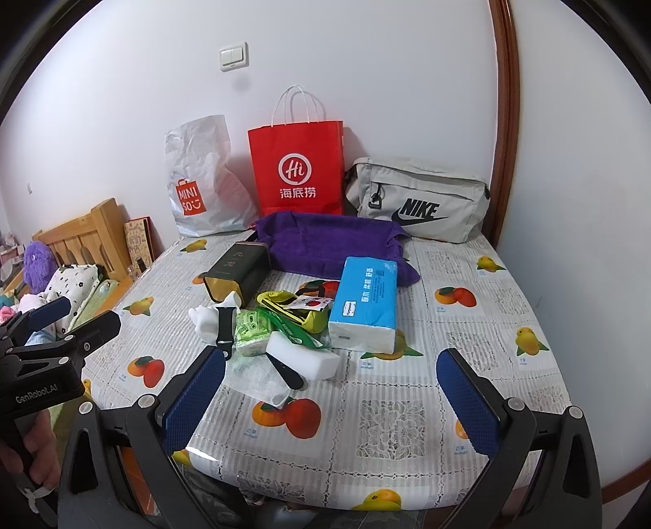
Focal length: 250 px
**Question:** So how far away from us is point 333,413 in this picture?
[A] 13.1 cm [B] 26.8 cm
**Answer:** B

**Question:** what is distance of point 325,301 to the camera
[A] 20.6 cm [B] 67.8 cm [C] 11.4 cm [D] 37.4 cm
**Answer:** D

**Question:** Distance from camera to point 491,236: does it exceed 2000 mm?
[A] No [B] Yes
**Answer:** A

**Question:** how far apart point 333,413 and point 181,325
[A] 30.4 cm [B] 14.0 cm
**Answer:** A

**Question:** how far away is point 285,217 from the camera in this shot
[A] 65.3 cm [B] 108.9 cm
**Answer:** A

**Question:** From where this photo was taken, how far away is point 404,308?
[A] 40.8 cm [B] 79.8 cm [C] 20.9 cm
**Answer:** A

